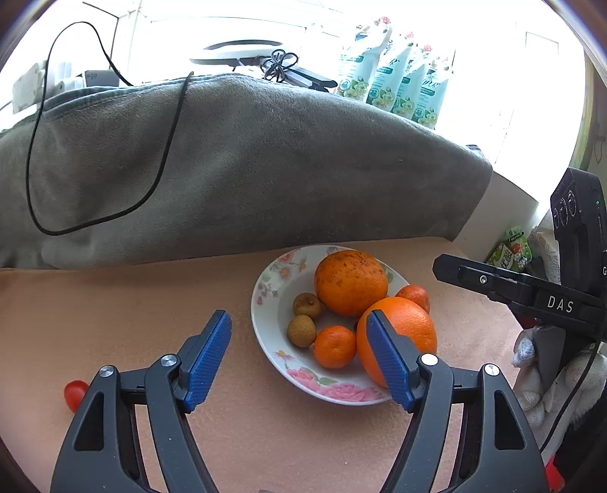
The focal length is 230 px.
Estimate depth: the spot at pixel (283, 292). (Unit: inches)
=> 8.8 in.
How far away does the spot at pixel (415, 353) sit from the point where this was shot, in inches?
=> 3.0 in.
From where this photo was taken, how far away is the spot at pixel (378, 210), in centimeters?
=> 28.3 cm.
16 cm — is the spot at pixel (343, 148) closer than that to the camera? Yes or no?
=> No.
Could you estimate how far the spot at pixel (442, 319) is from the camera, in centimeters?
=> 25.0 cm.
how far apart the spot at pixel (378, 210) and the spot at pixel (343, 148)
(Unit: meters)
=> 0.108 m.
